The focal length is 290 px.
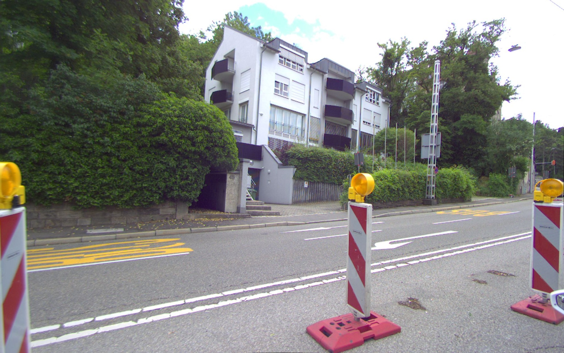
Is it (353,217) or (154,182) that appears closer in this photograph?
(353,217)

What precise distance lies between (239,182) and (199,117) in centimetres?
348

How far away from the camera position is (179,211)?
34.2 ft

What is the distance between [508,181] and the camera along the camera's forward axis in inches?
1170

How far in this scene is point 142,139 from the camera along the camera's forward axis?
9282 millimetres

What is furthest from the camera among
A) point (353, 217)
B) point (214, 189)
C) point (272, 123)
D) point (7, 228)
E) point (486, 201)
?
point (272, 123)

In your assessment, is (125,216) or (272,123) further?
(272,123)

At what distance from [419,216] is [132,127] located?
1169 centimetres

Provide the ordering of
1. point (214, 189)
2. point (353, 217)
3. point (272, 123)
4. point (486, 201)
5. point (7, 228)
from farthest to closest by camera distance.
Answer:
point (272, 123) → point (486, 201) → point (214, 189) → point (7, 228) → point (353, 217)

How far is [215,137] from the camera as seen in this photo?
32.6 ft

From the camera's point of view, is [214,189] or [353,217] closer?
[353,217]

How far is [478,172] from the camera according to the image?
34704mm

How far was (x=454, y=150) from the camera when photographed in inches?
1482

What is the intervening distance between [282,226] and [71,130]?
706 cm

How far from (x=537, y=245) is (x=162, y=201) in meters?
9.94

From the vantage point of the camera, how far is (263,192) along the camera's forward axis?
22.8 metres

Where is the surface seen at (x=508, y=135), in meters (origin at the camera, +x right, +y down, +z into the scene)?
(24.42, -4.49, 31.41)

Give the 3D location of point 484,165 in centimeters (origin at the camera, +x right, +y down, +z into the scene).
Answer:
(2355, -150, 3392)

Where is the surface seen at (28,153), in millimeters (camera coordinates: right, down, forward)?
(-6890, -656, 7796)

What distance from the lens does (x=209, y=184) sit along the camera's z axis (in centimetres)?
1303

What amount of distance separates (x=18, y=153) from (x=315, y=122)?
25.0 meters

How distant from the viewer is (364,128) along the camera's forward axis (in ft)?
116

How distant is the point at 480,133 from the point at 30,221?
40.5 meters
